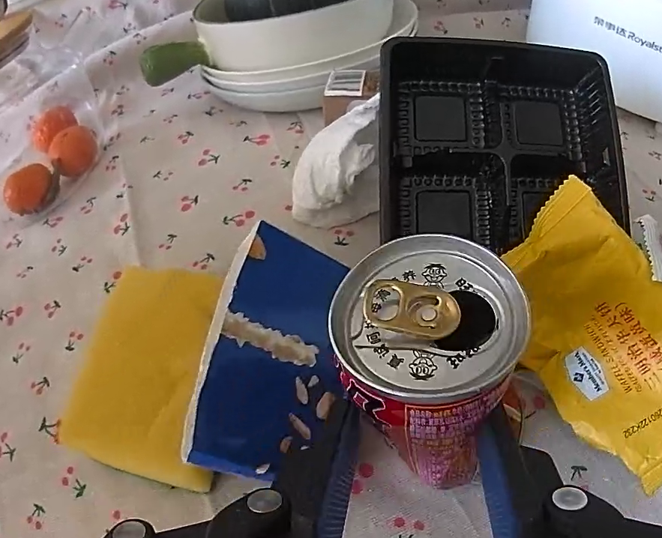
### The opened red aluminium drink can located at (430, 338) and pixel (208, 131): which one is nearer to the camera? Answer in a sentence.
Between the opened red aluminium drink can located at (430, 338) and pixel (208, 131), the one more in the foreground is the opened red aluminium drink can located at (430, 338).

### Estimate the distance between the camera and pixel (527, 285). Tell me briefly.
The camera sees pixel (527, 285) at a depth of 6.4 in.

### How far away from the viewer does pixel (61, 109) sit? Use a full sentence.
The distance from the camera to pixel (61, 109) comes out to 11.9 in.

### does pixel (305, 328) sit closer to the lens than pixel (134, 118) does
yes

### How long would a straight line from pixel (208, 131) to the opened red aluminium drink can located at (430, 338) be? Answer in a sentence.
The real-world distance between pixel (208, 131) and the opened red aluminium drink can located at (430, 338) is approximately 10.3 in.

### Which one is farther, camera-wise: pixel (504, 270) or pixel (579, 414)? Answer in a sentence.
Of pixel (504, 270) and pixel (579, 414), the more distant from the viewpoint is pixel (579, 414).

